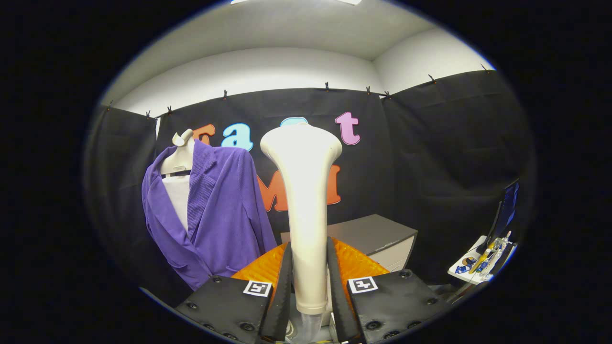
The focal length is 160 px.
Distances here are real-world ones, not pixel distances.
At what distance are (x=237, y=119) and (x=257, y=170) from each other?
46.8 cm

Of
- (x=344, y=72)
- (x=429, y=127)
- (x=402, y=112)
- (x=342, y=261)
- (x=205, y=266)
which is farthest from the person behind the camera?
(x=344, y=72)

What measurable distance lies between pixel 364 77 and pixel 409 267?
8.821 feet

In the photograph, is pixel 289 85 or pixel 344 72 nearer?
pixel 289 85

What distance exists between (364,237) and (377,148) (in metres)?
0.878

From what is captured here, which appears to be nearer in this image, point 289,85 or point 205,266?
point 205,266

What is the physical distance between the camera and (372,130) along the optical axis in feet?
3.807

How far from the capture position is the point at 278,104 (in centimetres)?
102.2

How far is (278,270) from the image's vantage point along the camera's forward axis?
0.086 meters

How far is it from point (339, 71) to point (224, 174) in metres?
2.128

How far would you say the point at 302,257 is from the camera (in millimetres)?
112

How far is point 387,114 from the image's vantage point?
3.975 ft

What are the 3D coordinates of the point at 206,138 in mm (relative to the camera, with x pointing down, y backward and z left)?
(-337, -930, 753)

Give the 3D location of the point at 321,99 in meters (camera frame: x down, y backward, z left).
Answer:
(-0.717, -1.085, -0.088)

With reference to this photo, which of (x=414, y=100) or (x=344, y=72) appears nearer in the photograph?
(x=414, y=100)

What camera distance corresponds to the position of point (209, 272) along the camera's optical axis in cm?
31.0

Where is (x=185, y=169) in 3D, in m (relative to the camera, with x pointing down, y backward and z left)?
(-0.028, -0.338, 0.352)

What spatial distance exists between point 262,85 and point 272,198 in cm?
138.9

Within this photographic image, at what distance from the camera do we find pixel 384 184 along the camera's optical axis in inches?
46.46

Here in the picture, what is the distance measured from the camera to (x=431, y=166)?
91.4 cm

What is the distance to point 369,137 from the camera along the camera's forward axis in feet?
3.787

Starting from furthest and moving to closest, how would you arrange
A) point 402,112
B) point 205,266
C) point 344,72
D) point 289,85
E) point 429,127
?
point 344,72
point 289,85
point 402,112
point 429,127
point 205,266

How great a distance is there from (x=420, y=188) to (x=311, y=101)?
115.9 cm
